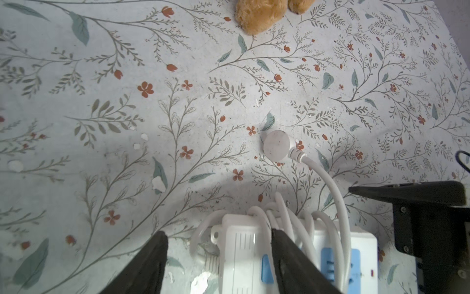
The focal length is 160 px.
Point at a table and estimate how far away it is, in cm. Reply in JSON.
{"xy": [101, 76], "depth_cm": 16.8}
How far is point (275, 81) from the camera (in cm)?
22.3
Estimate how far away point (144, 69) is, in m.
0.181
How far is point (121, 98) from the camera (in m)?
0.169
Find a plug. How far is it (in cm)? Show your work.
Position in the image: (276, 147)
Edge pixels: (266, 137), (298, 161)
Span in pixels = √((298 − 266)² + (161 − 137)²) = 40 px
Physical span ≈ 4.4 cm
Distance = focal length × physical span ÷ span in pixels = 160 × 4.4 ÷ 40 = 17.6 cm
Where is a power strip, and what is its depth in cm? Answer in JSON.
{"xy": [244, 254], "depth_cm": 12.8}
